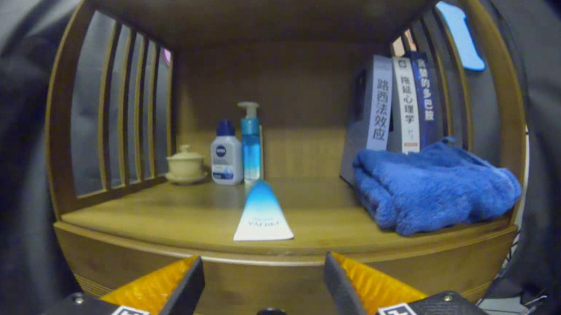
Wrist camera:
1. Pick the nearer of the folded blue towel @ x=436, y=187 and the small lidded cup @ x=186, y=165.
The folded blue towel.
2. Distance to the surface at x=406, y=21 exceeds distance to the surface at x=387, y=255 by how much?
Roughly 7.4 inches.
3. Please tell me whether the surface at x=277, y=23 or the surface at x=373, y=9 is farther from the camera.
The surface at x=277, y=23.
